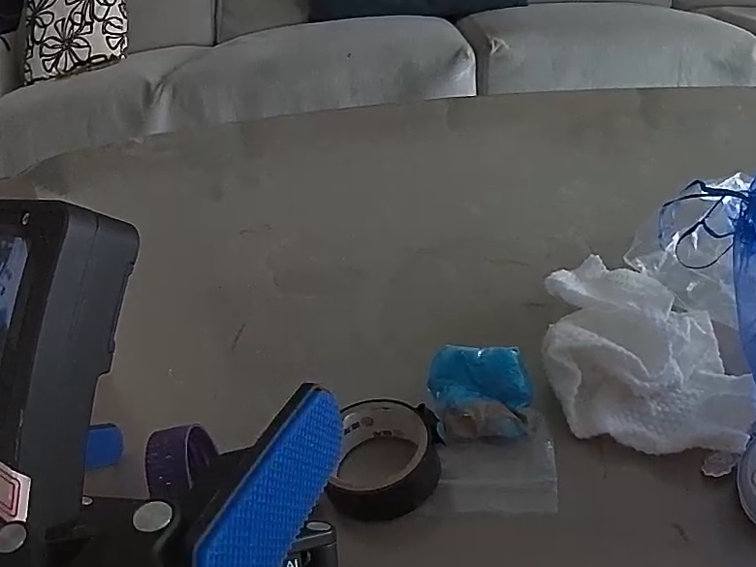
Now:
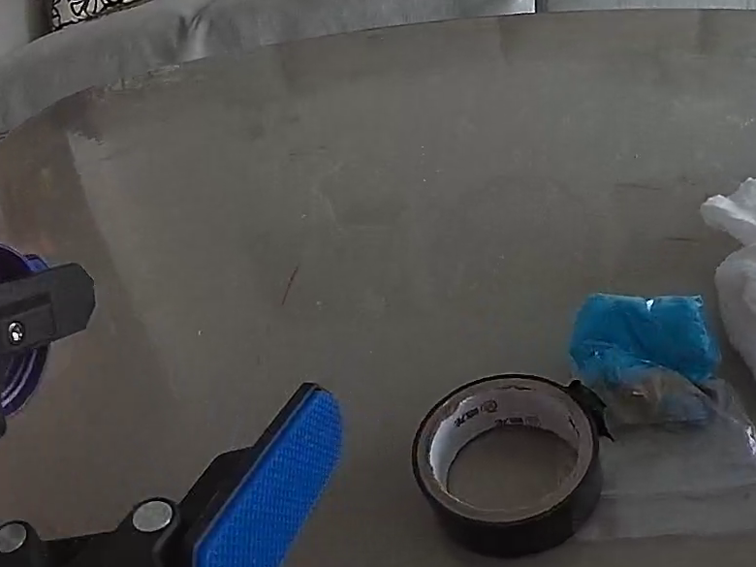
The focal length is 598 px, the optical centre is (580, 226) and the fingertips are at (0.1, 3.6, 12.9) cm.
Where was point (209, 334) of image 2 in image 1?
[176, 374]
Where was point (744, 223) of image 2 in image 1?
[574, 292]
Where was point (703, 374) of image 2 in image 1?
[518, 404]
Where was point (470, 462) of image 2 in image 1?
[353, 459]
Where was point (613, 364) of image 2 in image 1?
[454, 395]
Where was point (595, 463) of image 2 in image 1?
[430, 460]
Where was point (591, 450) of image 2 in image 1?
[426, 451]
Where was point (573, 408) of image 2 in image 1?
[420, 424]
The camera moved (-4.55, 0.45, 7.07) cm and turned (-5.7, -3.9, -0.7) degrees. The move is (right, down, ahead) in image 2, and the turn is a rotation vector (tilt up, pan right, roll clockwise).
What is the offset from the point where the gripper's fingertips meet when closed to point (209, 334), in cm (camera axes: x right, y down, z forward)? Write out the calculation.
Match in image 1: (176, 374)
Lens distortion: too large to triangulate
Depth by eye ≈ 19.5 cm
Right of the camera ≈ -14.3 cm
Down from the camera ≈ 4.2 cm
Offset = (right, down, depth) - fingertips = (-14.3, 4.2, 19.5) - (0.1, 3.6, 12.9) = (-14.4, 0.6, 6.6) cm
Is that point where the fingertips would close? no
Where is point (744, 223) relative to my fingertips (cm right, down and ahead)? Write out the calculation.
Match in image 1: (574, 292)
Lens distortion: small
Corrected for the turn = (574, 292) rotated by (5.7, 3.9, 0.7) degrees = (614, 232)
Parallax in x = 614 - 744 = -130 px
Pixels from centre = 614 - 580 = 34 px
Depth = (focal length × move right - pixels from centre × move ahead) / parallax = (598 × (-4.55) - 34 × 7.07) / (-130) = (-2720.9 - 240.38) / (-130) = -2961.28 / (-130) = 22.8 cm
Right of the camera = (x - centre x) × depth / focal length = (744 - 580) × 22.8 / 598 = 6.3 cm
Down from the camera = (y - centre y) × depth / focal length = (223 - 226) × 22.8 / 598 = -0.1 cm
Offset = (right, down, depth) - fingertips = (6.3, -0.1, 22.8) - (0.1, 3.6, 12.9) = (6.2, -3.7, 9.9) cm
Is that point where the fingertips would close? no
